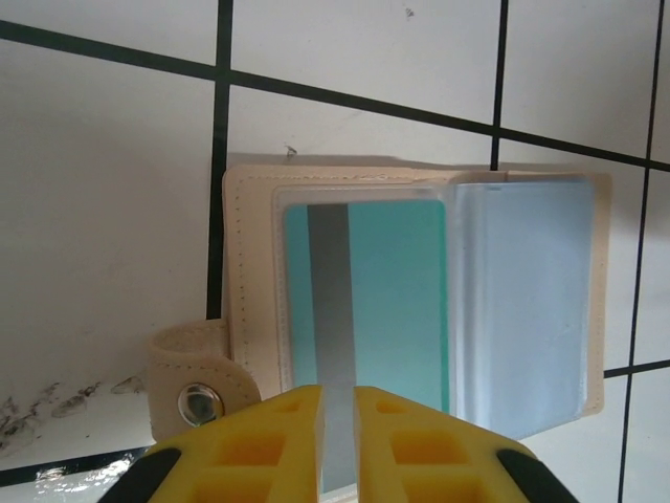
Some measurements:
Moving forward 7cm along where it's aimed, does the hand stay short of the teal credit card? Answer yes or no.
No
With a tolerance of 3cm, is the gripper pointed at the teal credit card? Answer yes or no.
Yes
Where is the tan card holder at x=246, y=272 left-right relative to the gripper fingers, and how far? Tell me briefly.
2.5cm to the left.
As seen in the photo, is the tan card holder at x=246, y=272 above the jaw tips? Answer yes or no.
Yes.
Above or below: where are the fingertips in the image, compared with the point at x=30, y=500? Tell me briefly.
The fingertips appear above the point at x=30, y=500 in the image.
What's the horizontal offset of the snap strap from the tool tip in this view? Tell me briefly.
Just about 3.0cm to the left.
